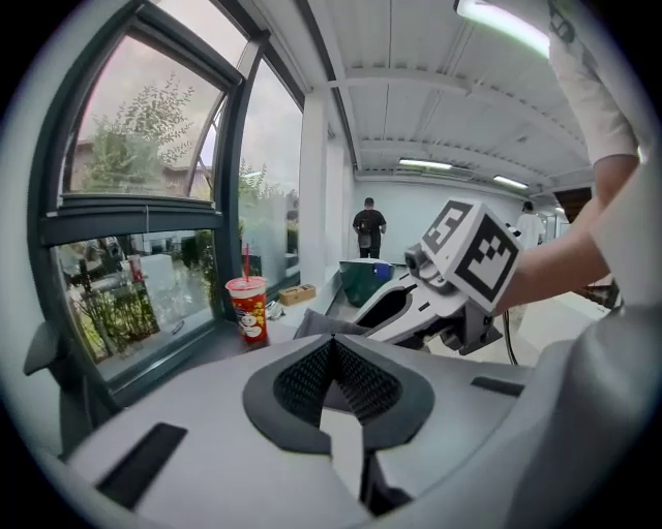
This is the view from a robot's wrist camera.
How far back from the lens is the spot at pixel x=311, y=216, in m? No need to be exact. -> Its depth is about 1.40 m.
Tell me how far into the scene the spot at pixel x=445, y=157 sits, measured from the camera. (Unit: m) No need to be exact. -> The camera is 2.60 m from the spot at pixel x=445, y=157.
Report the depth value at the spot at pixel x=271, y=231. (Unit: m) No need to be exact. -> 1.36 m from the camera.
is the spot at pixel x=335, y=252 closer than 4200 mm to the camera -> Yep.
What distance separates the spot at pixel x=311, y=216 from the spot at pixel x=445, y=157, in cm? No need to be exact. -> approx 344 cm
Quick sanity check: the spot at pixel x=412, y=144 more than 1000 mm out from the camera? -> Yep.
